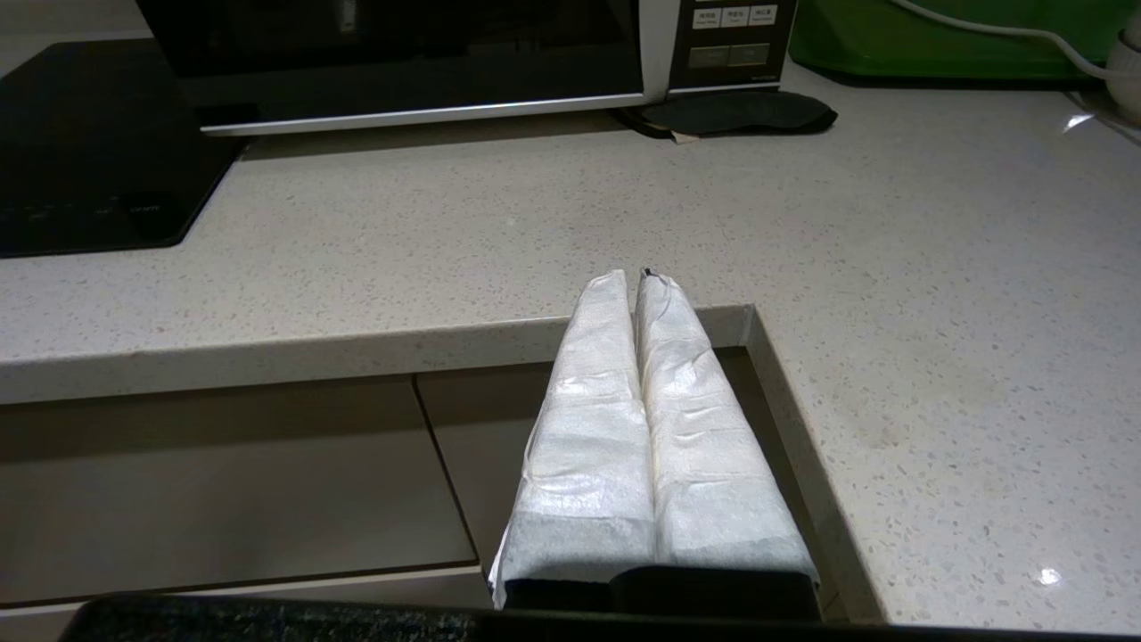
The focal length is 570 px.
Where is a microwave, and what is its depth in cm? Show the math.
Position in the image: (287, 65)
Endpoints: (171, 67), (781, 67)
Apparent size = 781 - 171 = 610 px
Real size ≈ 46.4 cm
Distance from the camera = focal length * real size / apparent size = 570 * 46.4 / 610 = 43.4 cm
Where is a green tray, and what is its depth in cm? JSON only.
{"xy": [857, 37], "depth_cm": 56.3}
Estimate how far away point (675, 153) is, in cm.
45.6
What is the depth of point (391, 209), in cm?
40.8
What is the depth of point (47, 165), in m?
0.455
